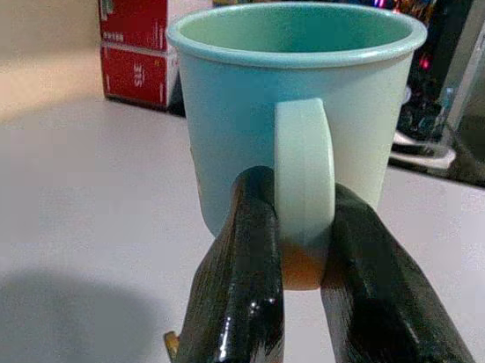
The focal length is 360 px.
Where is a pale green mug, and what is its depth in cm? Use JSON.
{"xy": [280, 75], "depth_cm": 9.4}
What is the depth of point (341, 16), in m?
0.155
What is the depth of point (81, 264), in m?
0.306
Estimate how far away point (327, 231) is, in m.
0.073
